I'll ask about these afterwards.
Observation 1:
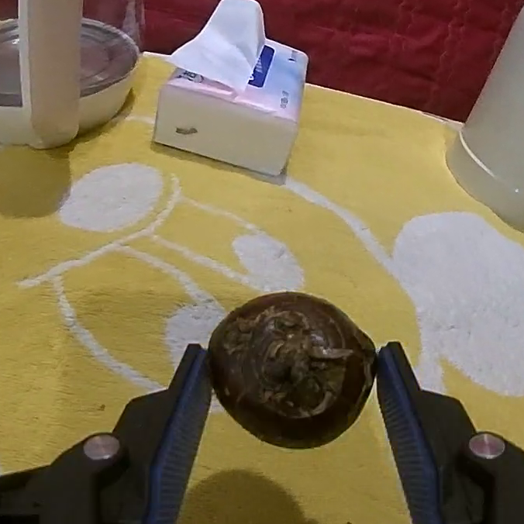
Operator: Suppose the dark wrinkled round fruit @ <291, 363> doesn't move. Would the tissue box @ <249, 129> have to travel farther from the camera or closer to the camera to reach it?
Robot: Closer.
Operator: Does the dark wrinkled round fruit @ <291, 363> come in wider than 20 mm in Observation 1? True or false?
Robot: True.
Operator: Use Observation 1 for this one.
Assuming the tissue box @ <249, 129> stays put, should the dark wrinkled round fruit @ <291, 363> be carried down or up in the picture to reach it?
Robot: Up.
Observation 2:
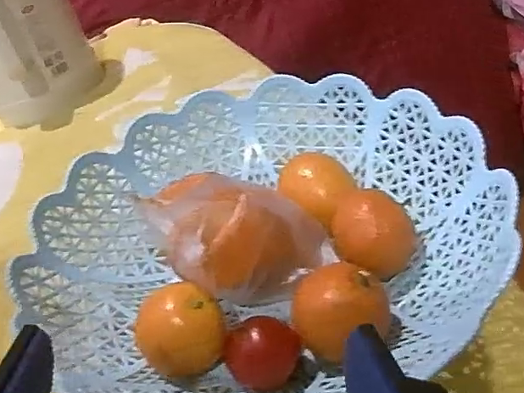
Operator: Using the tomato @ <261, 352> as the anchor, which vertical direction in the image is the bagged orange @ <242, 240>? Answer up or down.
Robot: Up.
